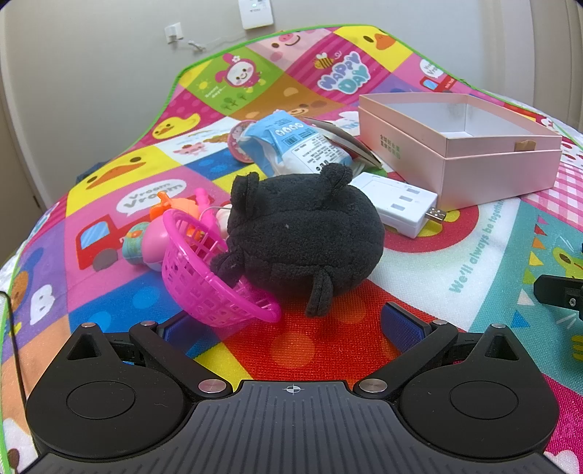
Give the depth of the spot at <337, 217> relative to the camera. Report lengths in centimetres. About 12.2 centimetres
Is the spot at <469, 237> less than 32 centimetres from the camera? Yes
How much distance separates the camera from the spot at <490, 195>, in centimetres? About 20.2 centimetres
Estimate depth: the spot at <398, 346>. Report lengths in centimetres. About 11.2 centimetres
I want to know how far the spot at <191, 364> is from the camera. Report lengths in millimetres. About 69 millimetres
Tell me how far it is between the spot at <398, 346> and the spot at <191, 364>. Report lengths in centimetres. About 9.1 centimetres
